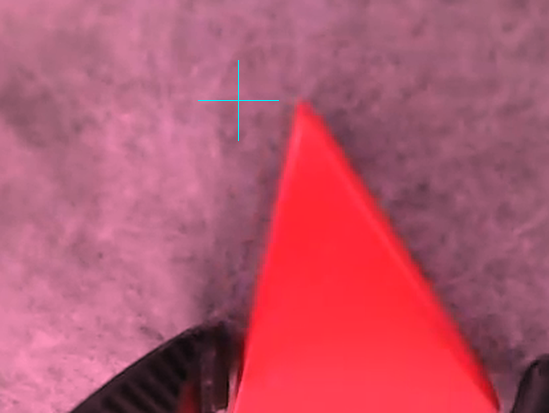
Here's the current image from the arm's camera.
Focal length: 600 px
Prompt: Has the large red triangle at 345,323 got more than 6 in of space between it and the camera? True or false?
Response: false

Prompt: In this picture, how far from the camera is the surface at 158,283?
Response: 4.2 in

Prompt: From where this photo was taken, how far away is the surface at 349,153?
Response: 3.7 in

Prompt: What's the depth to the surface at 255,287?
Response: 4.2 in

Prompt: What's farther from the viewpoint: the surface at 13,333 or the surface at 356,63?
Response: the surface at 13,333

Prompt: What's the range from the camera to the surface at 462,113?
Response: 3.6 in

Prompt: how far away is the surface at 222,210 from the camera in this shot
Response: 3.9 in

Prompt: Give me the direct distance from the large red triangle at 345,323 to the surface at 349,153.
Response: 1.2 in

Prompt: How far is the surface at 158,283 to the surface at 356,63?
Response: 2.0 in

